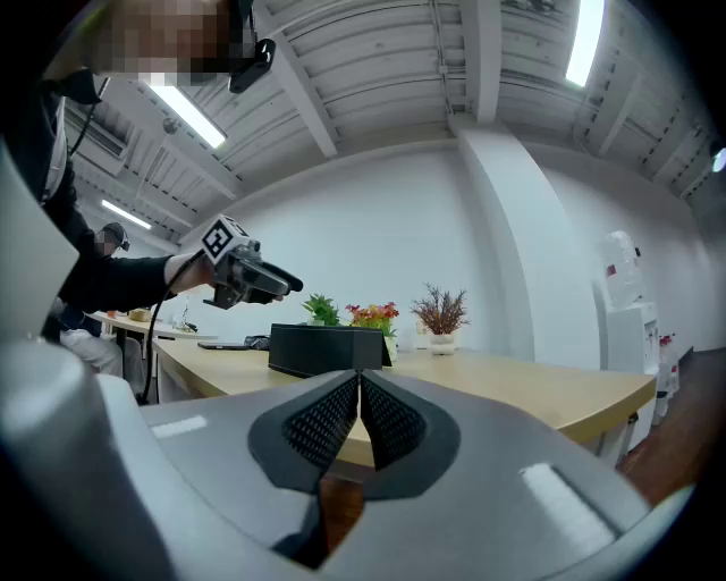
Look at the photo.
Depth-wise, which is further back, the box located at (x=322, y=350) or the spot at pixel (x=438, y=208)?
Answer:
spot at pixel (x=438, y=208)
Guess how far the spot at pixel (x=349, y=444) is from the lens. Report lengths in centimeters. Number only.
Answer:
10
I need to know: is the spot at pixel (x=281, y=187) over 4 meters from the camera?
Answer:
nope
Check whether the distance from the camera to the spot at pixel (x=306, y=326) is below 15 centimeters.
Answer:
nope
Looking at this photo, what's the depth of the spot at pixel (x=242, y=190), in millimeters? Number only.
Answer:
1947
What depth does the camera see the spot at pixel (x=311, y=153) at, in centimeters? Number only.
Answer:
168
